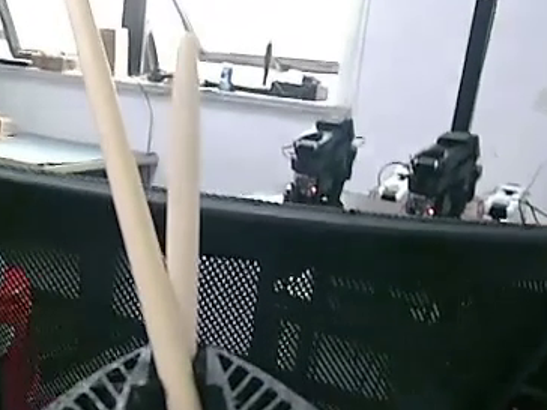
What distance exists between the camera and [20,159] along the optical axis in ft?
6.70

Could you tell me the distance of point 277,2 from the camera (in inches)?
96.18

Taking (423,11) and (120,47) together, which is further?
(120,47)

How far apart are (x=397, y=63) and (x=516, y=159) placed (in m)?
0.47

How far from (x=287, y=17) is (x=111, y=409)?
2.42 metres

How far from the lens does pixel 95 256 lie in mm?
422

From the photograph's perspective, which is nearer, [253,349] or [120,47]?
[253,349]

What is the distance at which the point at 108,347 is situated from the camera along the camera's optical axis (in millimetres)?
461

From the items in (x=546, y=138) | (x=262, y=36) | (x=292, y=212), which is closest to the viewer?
(x=292, y=212)

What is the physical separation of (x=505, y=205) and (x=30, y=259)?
3.661 feet

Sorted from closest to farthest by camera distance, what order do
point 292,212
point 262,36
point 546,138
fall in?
point 292,212, point 546,138, point 262,36

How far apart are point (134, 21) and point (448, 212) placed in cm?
193.5

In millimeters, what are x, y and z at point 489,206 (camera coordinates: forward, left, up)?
(1369, -418, -4)

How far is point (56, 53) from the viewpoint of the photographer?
2635 millimetres

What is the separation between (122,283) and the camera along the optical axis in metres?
0.43

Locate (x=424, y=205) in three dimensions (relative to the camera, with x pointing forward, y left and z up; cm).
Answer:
(111.9, -24.1, -0.1)

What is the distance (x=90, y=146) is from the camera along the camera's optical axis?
2451mm

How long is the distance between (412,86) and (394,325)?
1819mm

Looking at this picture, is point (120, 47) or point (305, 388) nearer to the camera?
point (305, 388)

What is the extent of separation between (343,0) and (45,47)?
1187mm

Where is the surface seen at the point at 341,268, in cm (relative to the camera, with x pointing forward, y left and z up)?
(40.9, -4.1, -3.8)

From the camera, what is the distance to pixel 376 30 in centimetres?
222.2

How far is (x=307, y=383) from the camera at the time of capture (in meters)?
0.46
